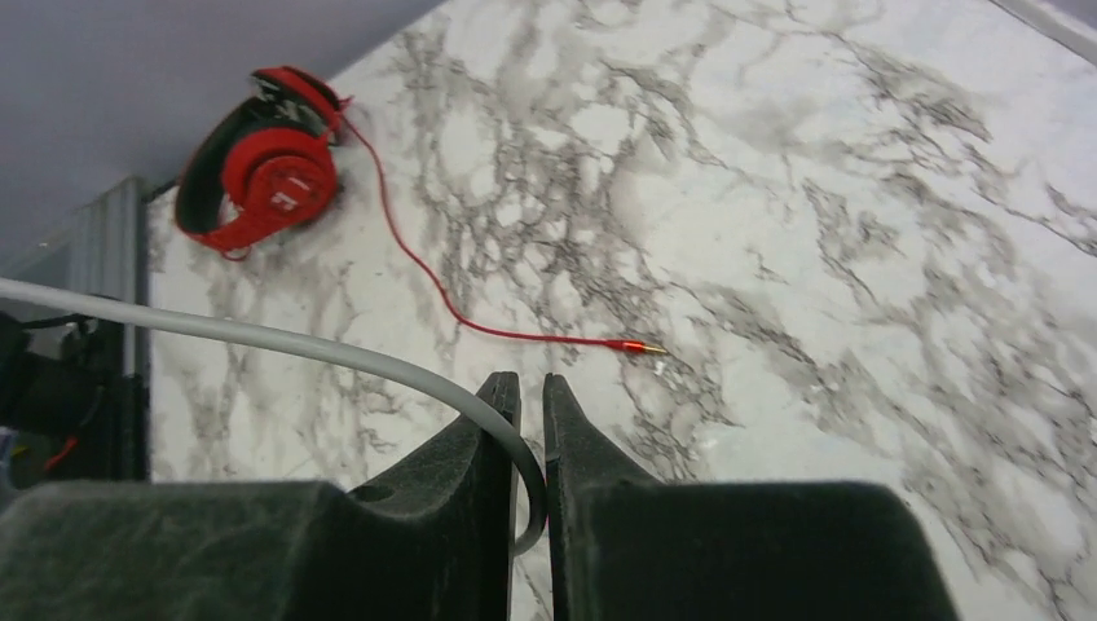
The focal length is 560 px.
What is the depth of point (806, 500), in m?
0.03
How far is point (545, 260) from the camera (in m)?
0.40
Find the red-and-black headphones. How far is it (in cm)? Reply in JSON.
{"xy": [260, 162], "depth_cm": 44.8}
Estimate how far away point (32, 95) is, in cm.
55.4
